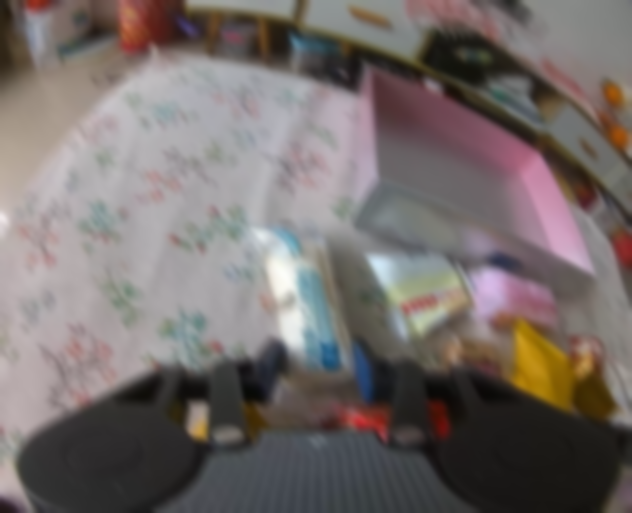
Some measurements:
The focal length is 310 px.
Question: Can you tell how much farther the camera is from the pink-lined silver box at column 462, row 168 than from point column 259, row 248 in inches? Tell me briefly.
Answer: Roughly 4.2 inches.

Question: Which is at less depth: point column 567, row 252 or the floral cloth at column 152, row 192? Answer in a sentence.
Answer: The floral cloth at column 152, row 192 is closer to the camera.

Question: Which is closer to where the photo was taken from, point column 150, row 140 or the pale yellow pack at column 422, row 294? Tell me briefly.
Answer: The pale yellow pack at column 422, row 294, it seems.

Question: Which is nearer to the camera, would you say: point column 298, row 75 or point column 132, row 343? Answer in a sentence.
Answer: I'd say point column 132, row 343.

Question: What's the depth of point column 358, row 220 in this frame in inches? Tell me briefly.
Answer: Roughly 7.8 inches from the viewpoint.

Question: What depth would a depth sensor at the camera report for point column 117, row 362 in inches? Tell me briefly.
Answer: Estimated at 5.3 inches.

